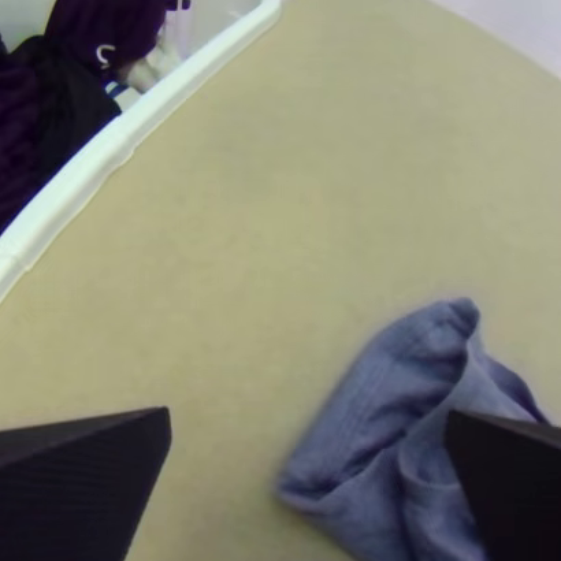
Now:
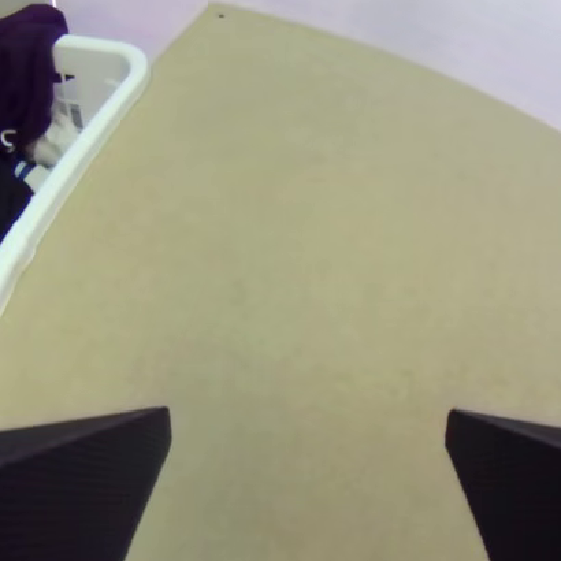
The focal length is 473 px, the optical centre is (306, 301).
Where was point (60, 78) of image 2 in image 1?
[176, 2]
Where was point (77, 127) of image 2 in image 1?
[181, 56]
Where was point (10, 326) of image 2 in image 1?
[86, 226]
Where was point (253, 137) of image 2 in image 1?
[384, 93]
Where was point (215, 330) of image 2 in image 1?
[328, 275]
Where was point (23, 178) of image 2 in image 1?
[114, 97]
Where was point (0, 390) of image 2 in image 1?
[59, 295]
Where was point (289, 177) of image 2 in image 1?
[418, 139]
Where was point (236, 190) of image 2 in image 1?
[363, 139]
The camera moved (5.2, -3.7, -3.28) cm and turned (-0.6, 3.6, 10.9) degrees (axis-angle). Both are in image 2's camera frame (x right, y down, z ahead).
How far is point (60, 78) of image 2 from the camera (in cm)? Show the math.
Match in image 1: (176, 2)
Lens distortion: too large to triangulate
Estimated depth ≈ 42.4 cm
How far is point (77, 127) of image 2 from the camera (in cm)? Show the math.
Match in image 1: (181, 56)
Lens distortion: too large to triangulate
Estimated depth ≈ 46.9 cm
